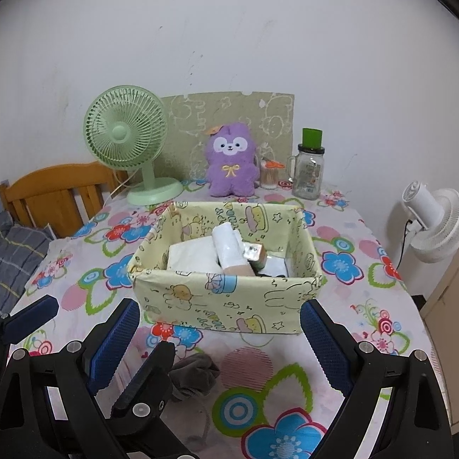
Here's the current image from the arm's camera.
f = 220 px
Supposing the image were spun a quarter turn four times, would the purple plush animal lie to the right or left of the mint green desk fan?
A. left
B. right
B
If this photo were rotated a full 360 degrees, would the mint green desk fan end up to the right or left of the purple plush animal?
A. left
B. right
A
